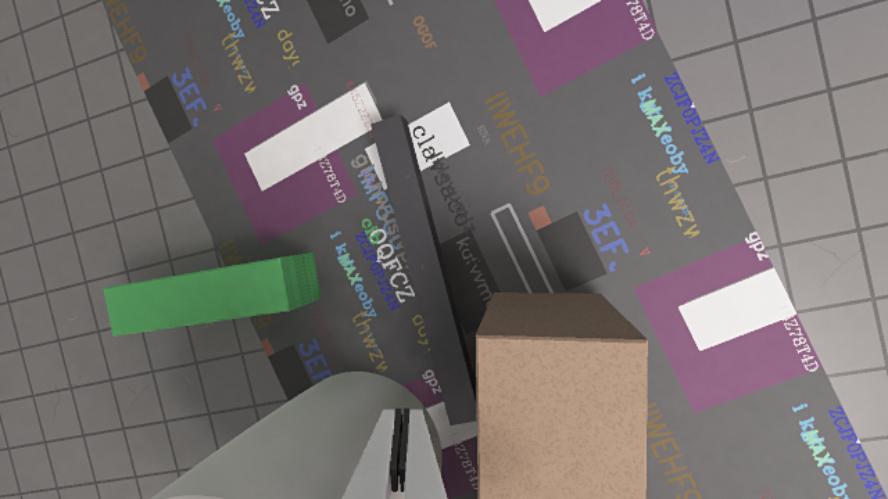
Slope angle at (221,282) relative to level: 0°
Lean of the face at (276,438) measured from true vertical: 1°
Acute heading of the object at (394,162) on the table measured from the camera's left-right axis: 75°
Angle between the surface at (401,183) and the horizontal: 0°
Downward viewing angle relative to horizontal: 79°
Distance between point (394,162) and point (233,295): 9.7 cm
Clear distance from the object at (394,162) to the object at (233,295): 5.1 cm
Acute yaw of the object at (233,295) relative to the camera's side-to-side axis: 10°
